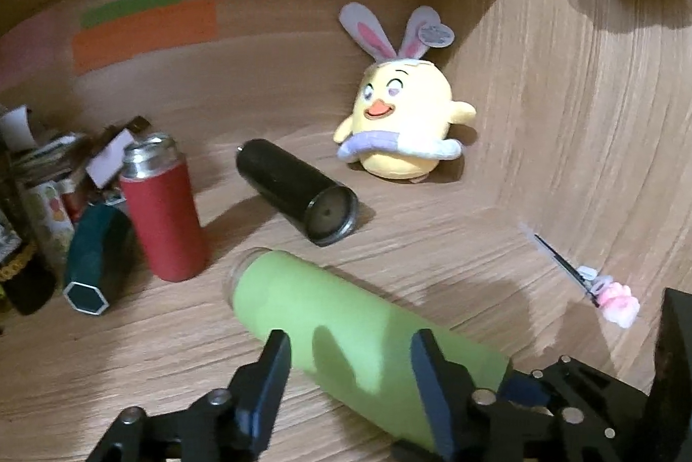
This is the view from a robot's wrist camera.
Were the photo printed and hung upside down on a wall, which of the black cup seen at (297, 190) or the light green cup seen at (347, 331) would be seen nearer the ceiling? -> The light green cup.
Seen through the back of a slide of this image, which side holds the red cup seen at (163, 215), left or right? -> Right.
When passing the black cup seen at (297, 190) over to the yellow plush chick, does the object travel leftward in the photo? -> No.
A guess about which side of the red cup seen at (163, 215) the yellow plush chick is on turned out correct. Which side was guessed, left or right? -> Right.
